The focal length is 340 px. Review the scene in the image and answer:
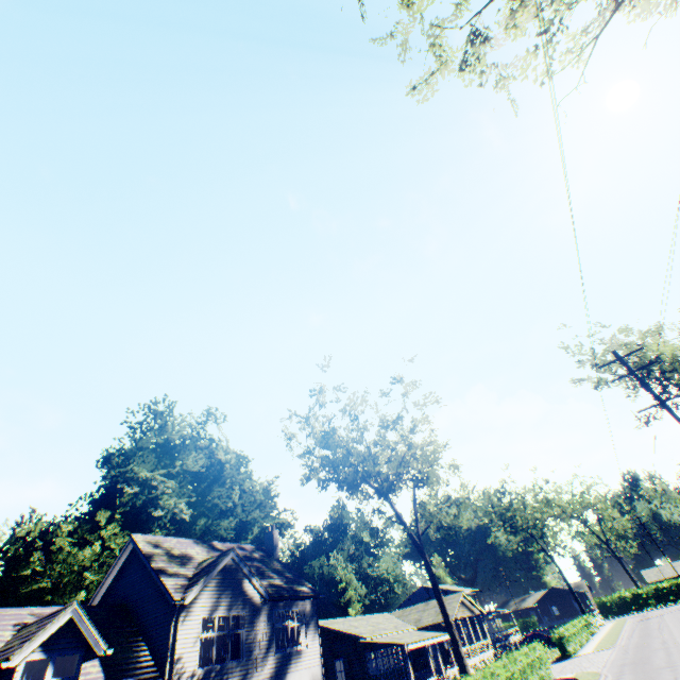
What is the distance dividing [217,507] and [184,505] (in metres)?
7.72

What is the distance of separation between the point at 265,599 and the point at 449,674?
24901 millimetres

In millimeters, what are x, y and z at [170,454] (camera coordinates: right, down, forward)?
(-23224, 15653, 46594)

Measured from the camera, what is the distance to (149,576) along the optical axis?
18812mm

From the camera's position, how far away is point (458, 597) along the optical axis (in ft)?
129

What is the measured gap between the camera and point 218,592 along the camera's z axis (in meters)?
18.2

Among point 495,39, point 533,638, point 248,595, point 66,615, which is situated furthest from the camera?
point 533,638

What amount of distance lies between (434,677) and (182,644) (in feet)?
83.8

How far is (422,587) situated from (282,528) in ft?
87.5

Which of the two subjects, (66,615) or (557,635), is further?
(557,635)

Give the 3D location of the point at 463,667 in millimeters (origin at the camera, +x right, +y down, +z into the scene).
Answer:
(8032, 21270, 22062)

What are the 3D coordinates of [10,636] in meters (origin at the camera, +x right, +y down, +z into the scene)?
(-13.65, 12.28, 14.06)

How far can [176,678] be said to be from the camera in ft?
48.7

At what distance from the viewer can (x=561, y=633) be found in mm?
30781

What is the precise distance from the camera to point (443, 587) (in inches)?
2340

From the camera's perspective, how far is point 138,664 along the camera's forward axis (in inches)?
602

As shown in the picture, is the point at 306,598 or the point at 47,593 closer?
the point at 306,598

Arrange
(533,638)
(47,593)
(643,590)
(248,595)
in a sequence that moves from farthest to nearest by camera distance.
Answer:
(643,590) → (533,638) → (47,593) → (248,595)

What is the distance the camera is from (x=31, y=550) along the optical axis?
1508 inches

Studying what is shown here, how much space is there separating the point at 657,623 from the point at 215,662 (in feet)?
164

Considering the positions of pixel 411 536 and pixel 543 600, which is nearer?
pixel 411 536

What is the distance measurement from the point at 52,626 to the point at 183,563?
8.01 m

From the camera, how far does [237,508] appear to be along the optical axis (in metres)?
53.8
